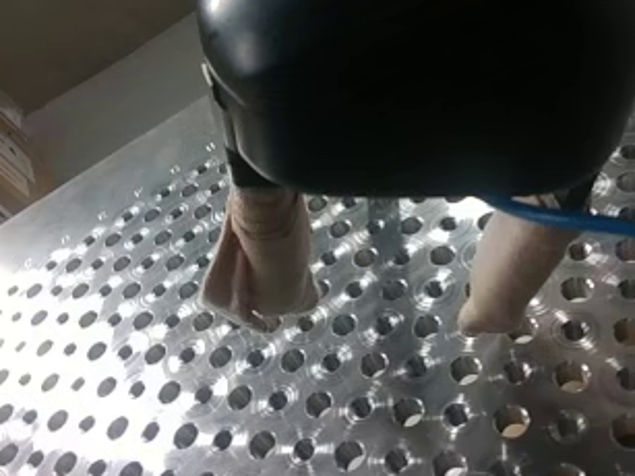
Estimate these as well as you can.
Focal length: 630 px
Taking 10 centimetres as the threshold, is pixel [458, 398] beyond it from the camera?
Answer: Yes
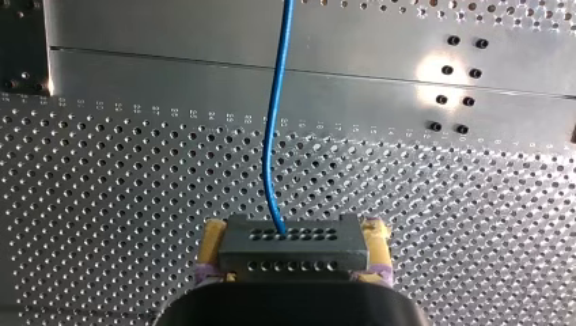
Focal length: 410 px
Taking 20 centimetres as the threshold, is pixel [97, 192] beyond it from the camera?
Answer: Yes
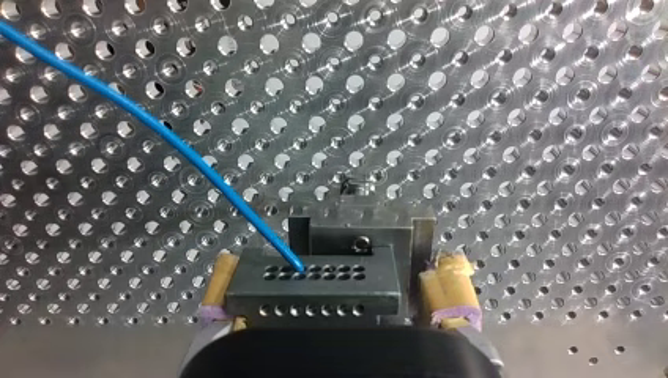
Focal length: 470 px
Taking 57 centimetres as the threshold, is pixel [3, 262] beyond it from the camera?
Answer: No
